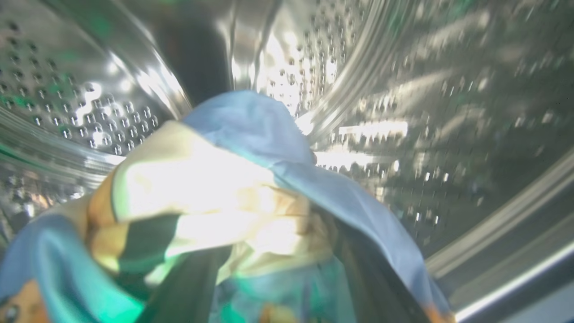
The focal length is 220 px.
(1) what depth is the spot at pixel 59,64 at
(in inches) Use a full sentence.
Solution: The spot at pixel 59,64 sits 7.8 inches from the camera.
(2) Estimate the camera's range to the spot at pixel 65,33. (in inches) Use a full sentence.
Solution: The spot at pixel 65,33 lies at roughly 7.5 inches from the camera.
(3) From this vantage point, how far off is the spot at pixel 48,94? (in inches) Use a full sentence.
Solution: Looking through the camera, the spot at pixel 48,94 is about 8.0 inches away.
